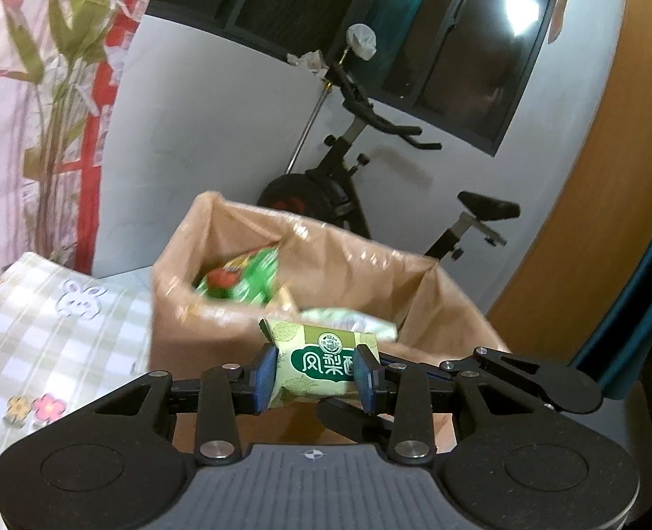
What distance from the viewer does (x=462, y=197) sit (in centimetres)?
109.4

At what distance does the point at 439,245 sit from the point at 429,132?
54.6 centimetres

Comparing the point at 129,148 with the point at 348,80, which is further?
the point at 348,80

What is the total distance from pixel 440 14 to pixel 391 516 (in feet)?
6.411

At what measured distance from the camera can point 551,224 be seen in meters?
0.727

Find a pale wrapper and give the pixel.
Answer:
(352, 324)

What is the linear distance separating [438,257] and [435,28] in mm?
1230

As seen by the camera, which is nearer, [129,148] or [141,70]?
[141,70]

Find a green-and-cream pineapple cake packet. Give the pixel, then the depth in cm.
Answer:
(321, 355), 13.8 cm

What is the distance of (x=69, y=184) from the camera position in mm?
501

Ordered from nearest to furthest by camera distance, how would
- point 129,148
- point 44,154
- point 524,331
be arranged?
point 44,154
point 524,331
point 129,148

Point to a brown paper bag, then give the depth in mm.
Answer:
(241, 329), 174 mm

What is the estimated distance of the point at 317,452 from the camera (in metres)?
0.060

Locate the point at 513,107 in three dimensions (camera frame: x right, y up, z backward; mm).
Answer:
(806, 675, -1138)

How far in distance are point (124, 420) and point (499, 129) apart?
155.3 cm

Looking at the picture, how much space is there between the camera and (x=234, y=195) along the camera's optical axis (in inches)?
57.64

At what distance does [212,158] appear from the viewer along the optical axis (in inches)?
48.76

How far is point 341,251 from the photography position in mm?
375

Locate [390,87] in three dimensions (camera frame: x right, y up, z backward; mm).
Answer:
(345, 931, -1547)

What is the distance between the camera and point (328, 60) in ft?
5.006

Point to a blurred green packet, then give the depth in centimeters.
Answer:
[241, 280], 27.5 centimeters

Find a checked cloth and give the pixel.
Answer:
(33, 329)
